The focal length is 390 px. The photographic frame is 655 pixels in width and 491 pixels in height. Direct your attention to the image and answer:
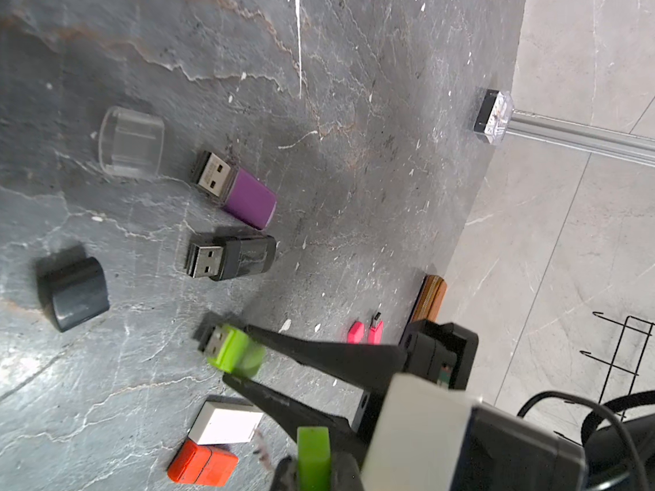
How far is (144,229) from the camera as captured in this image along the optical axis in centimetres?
12.5

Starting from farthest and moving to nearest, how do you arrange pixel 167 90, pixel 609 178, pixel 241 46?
pixel 609 178 > pixel 241 46 > pixel 167 90

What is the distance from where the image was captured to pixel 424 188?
1.417 ft

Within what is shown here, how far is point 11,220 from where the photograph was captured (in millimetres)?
91

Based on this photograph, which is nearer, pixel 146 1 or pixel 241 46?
pixel 146 1

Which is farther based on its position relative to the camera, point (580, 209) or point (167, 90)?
point (580, 209)

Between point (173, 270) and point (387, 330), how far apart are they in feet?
1.32

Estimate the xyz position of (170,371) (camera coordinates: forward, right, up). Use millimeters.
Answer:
(158, -66, -50)

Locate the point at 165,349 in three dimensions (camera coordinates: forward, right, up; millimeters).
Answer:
(151, -65, -39)

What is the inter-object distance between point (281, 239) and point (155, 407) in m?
0.09

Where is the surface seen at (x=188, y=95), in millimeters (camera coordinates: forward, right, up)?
(124, -45, 45)

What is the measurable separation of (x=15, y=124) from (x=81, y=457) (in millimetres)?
106

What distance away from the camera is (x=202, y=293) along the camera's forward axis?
0.16 meters

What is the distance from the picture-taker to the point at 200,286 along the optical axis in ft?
0.52

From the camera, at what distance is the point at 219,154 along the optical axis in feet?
0.47

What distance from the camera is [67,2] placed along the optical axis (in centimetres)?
8.8

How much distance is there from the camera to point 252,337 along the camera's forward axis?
180 mm

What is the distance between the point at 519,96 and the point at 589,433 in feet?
2.69

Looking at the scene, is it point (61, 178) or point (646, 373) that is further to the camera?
point (646, 373)

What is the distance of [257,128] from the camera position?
0.16m

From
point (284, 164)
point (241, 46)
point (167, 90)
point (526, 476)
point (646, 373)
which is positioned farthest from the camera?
point (646, 373)

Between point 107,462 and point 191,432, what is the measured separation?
0.150ft

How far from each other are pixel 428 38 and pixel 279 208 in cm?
18.8
